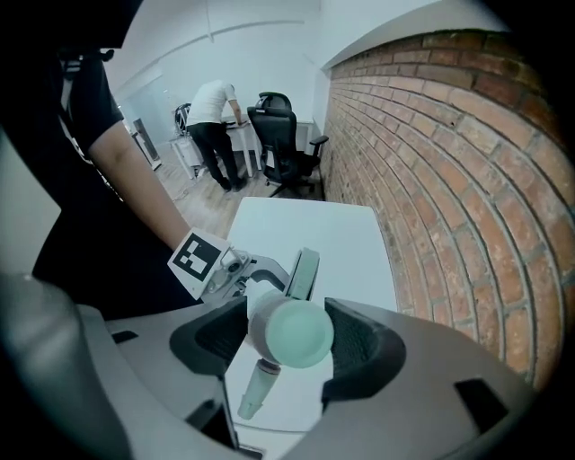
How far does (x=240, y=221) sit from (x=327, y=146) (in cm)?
159.9

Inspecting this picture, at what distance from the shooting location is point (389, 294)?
13.90 inches

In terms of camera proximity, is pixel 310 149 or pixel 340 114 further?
pixel 310 149

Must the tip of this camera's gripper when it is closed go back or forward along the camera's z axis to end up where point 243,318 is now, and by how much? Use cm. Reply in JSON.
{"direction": "back", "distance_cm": 2.1}

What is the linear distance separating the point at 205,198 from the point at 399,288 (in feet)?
6.98

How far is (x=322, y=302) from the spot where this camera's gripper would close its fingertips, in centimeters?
31.2

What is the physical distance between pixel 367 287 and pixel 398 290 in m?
0.11

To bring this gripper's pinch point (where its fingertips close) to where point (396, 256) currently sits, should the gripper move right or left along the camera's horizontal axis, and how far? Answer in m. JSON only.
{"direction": "right", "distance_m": 0.393}

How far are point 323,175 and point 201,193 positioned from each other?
1743 millimetres

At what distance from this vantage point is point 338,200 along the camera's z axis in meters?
1.06

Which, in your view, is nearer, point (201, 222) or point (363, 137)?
point (363, 137)

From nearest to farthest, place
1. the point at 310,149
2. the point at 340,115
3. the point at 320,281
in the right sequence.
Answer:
the point at 320,281
the point at 340,115
the point at 310,149

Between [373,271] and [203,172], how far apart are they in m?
2.66

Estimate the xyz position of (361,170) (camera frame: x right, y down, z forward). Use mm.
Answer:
(443, -360, 668)

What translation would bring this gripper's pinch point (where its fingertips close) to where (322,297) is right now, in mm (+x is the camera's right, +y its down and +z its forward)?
(122, 135, 259)

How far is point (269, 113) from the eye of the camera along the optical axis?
0.78m

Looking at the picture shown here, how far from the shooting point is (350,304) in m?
0.07

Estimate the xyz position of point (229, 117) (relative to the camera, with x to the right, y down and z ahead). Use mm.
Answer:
(-810, -1743, 1579)

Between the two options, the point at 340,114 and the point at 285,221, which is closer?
the point at 285,221

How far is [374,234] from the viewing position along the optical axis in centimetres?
47.8

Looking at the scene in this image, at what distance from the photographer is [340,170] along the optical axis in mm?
1021

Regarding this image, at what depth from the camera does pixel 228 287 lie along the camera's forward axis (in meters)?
0.18

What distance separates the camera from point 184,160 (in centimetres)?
180.5

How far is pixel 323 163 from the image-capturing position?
1.67 m

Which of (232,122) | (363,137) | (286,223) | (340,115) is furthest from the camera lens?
(232,122)

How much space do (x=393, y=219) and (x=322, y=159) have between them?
1.73 metres

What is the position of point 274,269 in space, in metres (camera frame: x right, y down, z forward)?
(-0.015, 0.057, 0.212)
